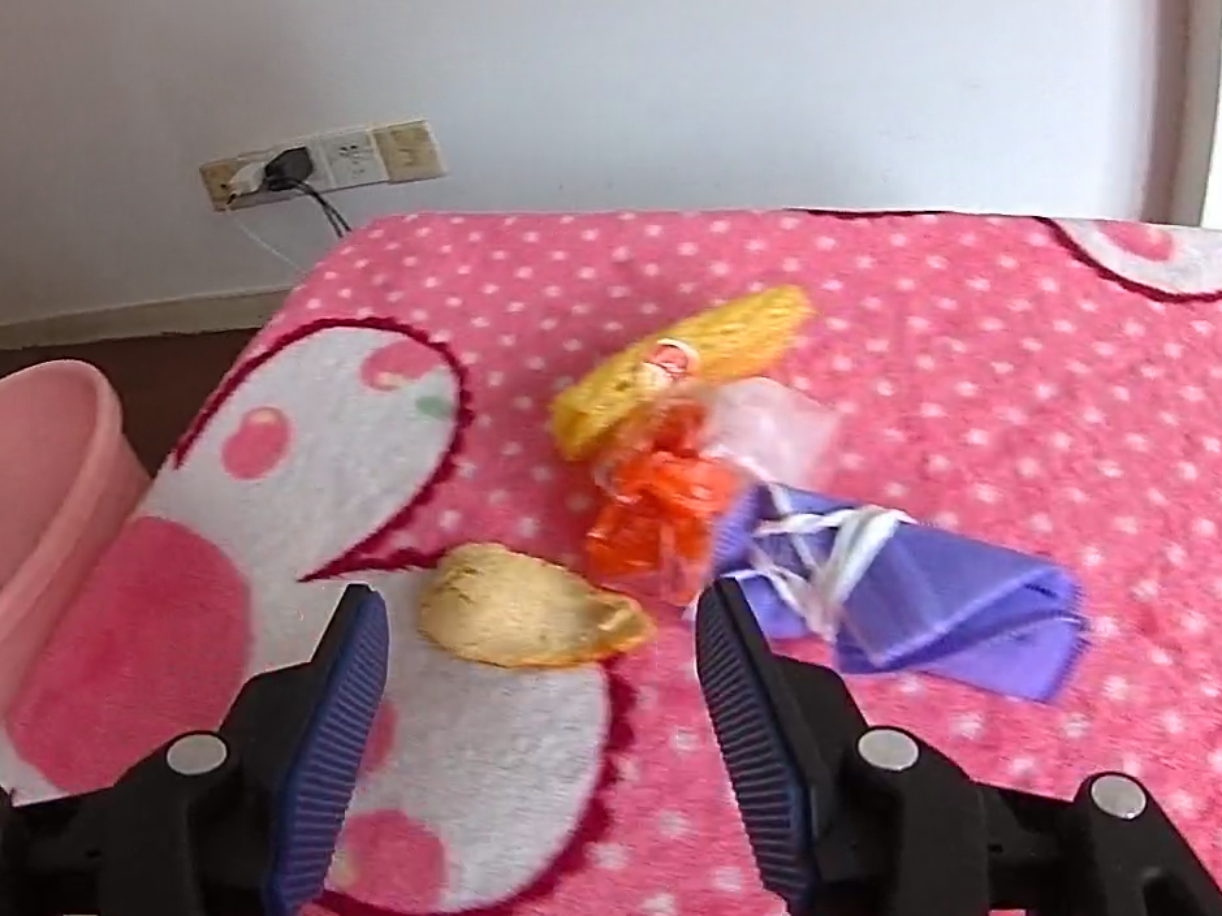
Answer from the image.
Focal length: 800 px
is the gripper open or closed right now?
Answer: the gripper is open.
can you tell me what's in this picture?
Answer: a gripper with two dark fingers is over a pink polka-dot blanket holding a piece of peel, a crumpled orange wrapper, a yellow spongy-looking item and a purple bundle tied with white string, with a wall socket and part of a pink tub in the background.
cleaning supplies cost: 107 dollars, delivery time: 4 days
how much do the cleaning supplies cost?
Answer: the cleaning supplies cost 107 dollars.
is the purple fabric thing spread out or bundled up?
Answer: it's folded up and tied in a bundle.
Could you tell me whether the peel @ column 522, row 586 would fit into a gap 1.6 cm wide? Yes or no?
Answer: no
